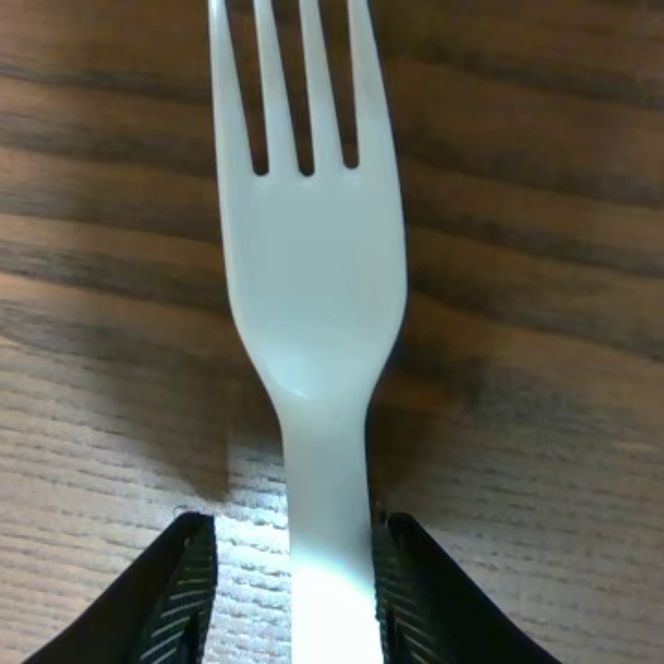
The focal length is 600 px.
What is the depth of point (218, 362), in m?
0.098
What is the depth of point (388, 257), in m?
0.087
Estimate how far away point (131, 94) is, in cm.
8.6
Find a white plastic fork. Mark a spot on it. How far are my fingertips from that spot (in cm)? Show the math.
Where the fingertips would meet: pixel (280, 545), depth ≈ 9.5 cm
White plastic fork: pixel (312, 229), depth ≈ 8.6 cm
Ahead = object depth - fingertip depth = 8.6 - 9.5 = -0.9 cm
Right of the fingertips ≈ 0.5 cm
Down from the fingertips ≈ -4.8 cm
Total distance = sqrt(ahead^2 + right^2 + down^2) = sqrt((-0.9)^2 + 0.5^2 + (-4.8)^2) = 4.9 cm
